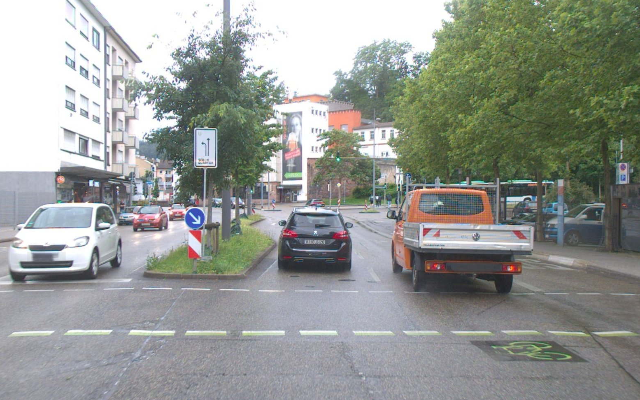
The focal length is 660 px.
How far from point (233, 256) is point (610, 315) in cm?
858

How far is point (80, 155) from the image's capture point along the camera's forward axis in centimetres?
4974

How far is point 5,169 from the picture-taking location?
147 feet

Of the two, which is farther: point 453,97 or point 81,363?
point 453,97

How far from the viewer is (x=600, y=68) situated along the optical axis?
22.0 metres

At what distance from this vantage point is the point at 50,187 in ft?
148

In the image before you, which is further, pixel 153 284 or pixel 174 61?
pixel 174 61

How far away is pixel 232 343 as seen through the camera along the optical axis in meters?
7.59

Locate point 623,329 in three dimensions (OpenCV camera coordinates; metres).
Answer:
(4.19, 1.70, 9.19)

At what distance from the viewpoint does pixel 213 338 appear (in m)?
7.76

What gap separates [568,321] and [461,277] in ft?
10.1

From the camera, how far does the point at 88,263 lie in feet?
44.3

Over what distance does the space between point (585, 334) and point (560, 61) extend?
19679mm

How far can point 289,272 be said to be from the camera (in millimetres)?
15419

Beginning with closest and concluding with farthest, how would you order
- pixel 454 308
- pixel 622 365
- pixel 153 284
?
pixel 622 365, pixel 454 308, pixel 153 284

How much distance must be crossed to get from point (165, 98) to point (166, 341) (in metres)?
9.20

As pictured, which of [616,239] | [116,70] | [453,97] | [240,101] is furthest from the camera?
[116,70]

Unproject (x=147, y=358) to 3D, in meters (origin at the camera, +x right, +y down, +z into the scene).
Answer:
(-1.77, 1.54, 6.77)

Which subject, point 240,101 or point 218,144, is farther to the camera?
point 240,101

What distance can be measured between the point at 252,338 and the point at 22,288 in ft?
20.9

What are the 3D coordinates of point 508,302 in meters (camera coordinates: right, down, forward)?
(3.22, 1.67, 11.38)

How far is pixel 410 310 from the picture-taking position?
1009 centimetres

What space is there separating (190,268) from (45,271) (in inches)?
113
